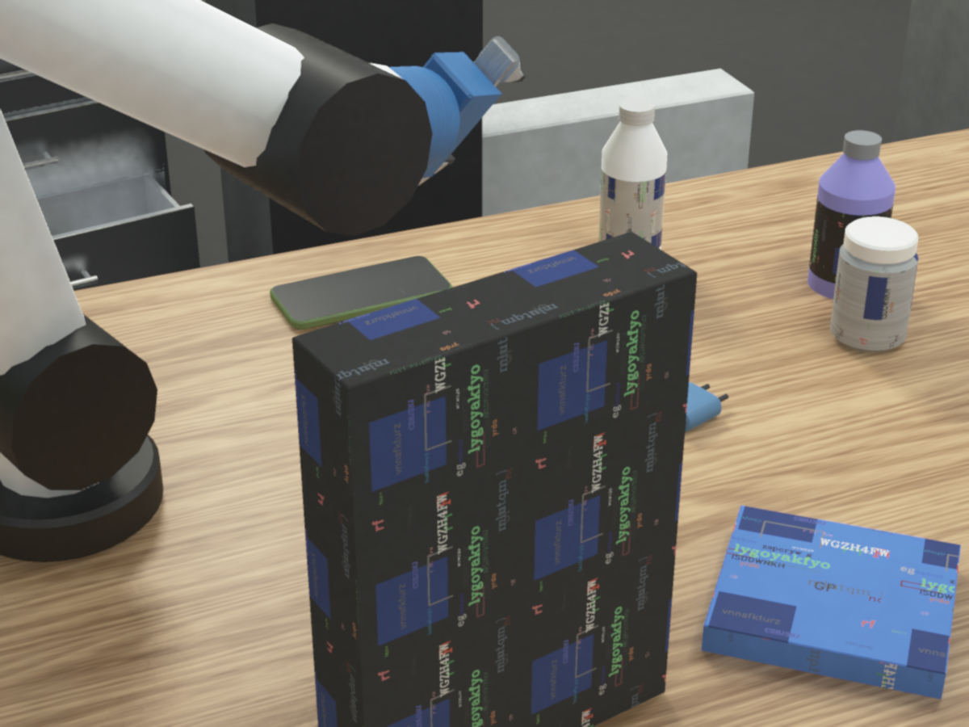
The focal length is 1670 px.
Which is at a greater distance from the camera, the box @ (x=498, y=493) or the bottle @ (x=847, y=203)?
The bottle

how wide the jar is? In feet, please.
0.2 ft

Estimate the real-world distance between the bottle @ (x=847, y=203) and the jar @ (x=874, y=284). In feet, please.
0.3 ft

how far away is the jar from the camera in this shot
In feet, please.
4.3 ft

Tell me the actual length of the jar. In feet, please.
0.4 ft

